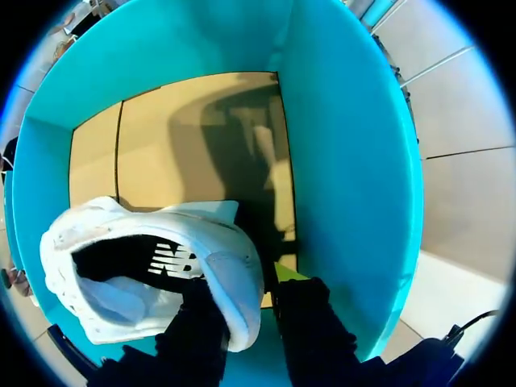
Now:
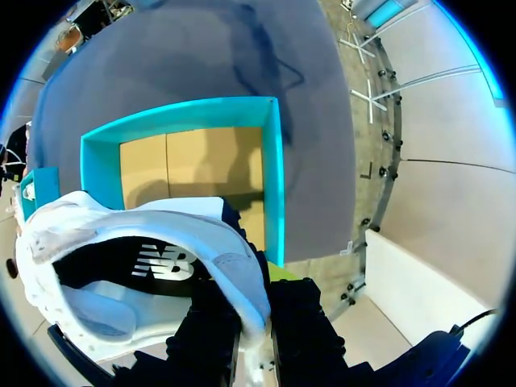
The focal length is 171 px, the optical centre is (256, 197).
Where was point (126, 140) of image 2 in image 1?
[80, 123]
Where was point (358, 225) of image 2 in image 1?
hidden
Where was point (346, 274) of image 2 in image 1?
hidden
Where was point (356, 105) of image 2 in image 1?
hidden
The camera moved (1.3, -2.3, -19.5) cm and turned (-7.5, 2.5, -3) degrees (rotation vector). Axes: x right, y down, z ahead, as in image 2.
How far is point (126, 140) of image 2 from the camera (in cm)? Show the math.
Same point in image 1: (80, 123)
Lens distortion: too large to triangulate
Depth ≈ 30.7 cm
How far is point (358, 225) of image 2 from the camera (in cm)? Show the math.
Same point in image 1: hidden, so can't triangulate
Depth ≈ 126.7 cm
